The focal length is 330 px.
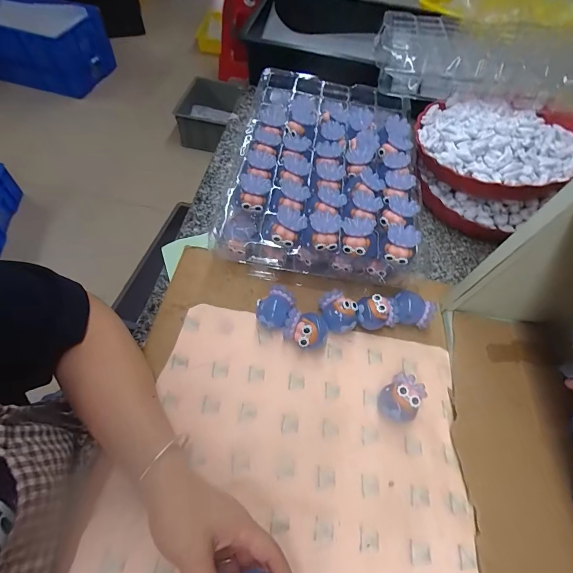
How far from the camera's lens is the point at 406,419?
1.097 feet

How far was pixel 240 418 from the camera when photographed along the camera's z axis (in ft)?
1.12

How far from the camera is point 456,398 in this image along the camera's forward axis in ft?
1.22

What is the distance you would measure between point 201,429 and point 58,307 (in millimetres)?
185

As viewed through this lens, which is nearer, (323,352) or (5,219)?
(323,352)

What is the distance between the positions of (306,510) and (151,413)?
17.3cm

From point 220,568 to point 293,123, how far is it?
0.49 metres

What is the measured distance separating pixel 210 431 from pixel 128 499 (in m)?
0.09

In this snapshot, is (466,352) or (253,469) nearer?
(253,469)

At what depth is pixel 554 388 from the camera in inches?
15.01

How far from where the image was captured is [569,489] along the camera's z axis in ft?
1.06

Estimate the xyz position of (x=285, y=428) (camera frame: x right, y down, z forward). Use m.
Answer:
(-0.001, 0.151, 0.344)

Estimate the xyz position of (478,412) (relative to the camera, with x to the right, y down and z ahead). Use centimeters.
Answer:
(21.5, 14.1, 36.4)

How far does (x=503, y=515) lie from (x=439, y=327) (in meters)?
0.20

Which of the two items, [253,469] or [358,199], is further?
[358,199]

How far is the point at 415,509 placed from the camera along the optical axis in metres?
0.32

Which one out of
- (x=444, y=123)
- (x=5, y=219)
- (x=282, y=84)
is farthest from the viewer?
(x=5, y=219)

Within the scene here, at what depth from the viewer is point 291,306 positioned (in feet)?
1.27

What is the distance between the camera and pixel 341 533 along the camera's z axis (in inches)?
11.86

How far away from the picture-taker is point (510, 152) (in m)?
0.43

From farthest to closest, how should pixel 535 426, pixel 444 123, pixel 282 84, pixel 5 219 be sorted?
pixel 5 219 > pixel 282 84 > pixel 444 123 > pixel 535 426

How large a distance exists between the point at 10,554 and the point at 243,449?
18.1 cm

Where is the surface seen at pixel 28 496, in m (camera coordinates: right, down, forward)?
(-0.184, 0.149, 0.231)
